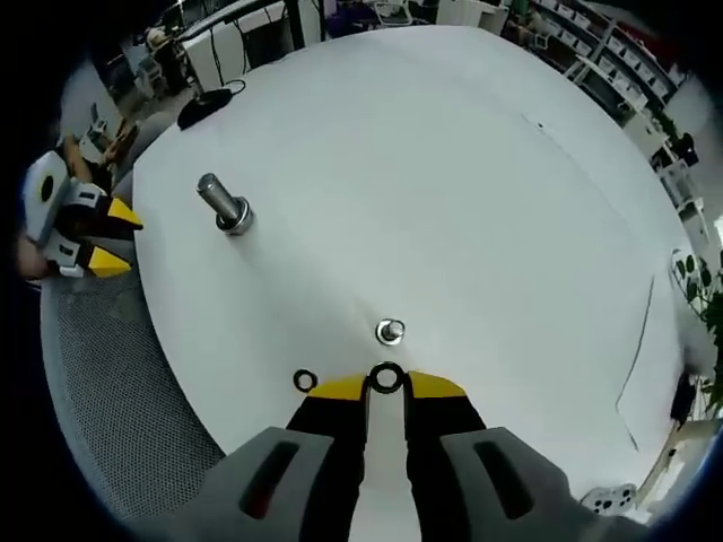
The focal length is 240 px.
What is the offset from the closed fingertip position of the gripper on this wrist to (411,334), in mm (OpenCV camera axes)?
(17, -6, 50)

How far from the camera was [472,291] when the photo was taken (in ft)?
0.62

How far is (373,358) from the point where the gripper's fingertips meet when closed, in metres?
0.05

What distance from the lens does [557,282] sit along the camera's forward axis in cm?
19.2

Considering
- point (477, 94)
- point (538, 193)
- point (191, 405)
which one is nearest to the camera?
point (191, 405)

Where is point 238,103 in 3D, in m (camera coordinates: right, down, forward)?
(-0.225, -0.276, 0.274)

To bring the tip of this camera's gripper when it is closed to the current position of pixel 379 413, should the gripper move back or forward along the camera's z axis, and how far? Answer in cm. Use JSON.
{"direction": "forward", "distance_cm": 3.1}

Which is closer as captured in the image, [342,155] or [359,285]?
[359,285]

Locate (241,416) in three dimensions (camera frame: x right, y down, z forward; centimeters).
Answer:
(-11.4, 12.5, 15.1)

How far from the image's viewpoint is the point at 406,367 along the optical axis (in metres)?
0.17

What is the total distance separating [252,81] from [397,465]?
1.935ft

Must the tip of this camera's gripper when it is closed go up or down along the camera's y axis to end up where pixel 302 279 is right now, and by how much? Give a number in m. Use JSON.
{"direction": "up", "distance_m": 0.048}

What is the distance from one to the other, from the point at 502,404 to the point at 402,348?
0.10 meters

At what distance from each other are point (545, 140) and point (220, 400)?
1.709 ft

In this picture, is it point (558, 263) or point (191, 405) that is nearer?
point (191, 405)

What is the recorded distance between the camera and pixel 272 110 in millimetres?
260

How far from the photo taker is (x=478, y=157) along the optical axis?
0.23 m

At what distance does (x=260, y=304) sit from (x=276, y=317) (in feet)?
0.06

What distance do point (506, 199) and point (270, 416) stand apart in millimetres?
303

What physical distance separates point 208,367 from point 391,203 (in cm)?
22.6

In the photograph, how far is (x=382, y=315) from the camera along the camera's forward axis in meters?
0.18

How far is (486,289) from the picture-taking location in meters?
0.19

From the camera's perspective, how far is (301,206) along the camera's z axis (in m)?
0.21

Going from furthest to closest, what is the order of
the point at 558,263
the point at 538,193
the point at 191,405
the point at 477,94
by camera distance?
the point at 477,94, the point at 538,193, the point at 558,263, the point at 191,405

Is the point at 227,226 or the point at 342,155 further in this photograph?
the point at 342,155

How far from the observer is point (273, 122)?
250 mm

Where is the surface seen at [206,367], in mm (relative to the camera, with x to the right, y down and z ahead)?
(-153, 88, 162)
